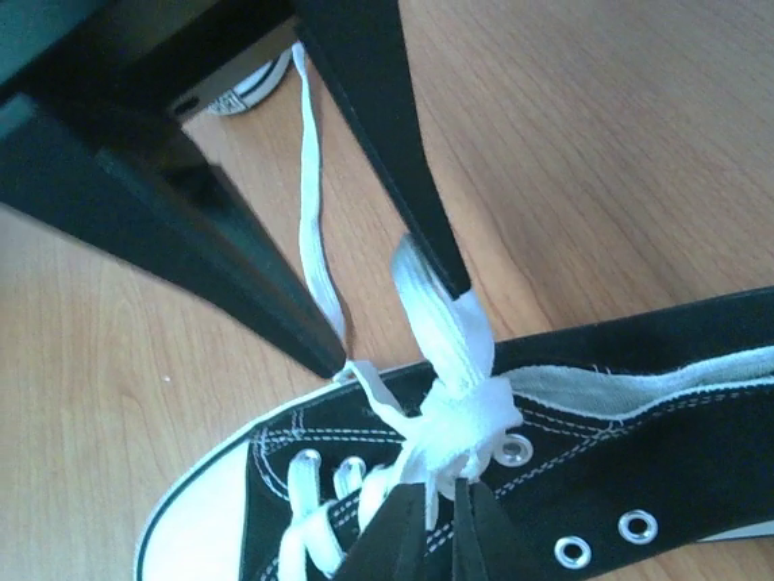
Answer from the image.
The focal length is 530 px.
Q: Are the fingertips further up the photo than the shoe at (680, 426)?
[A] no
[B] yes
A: A
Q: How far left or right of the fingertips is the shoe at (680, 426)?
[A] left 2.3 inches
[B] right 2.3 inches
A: B
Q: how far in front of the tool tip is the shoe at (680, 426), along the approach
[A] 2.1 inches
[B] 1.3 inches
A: B
